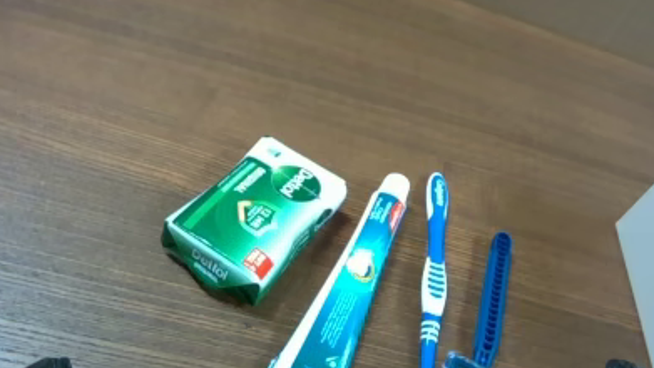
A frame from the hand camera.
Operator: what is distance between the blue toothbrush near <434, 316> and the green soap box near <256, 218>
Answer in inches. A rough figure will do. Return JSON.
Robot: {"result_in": 4}
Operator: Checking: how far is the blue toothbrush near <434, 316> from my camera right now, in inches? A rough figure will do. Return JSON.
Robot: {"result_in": 11}
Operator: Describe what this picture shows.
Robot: A green and white Dettol soap pack, a teal and white toothpaste tube, a blue and white toothbrush and a blue razor lie on a brown wood-grain surface.
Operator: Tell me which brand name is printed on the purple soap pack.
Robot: The soap pack is green and white, not purple, and it says Dettol.
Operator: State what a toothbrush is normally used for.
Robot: Cleaning teeth
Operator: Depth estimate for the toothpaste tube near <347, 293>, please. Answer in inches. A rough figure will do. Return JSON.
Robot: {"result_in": 10}
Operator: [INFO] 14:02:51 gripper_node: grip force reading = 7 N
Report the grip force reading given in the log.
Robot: The grip force reading is 7 N.
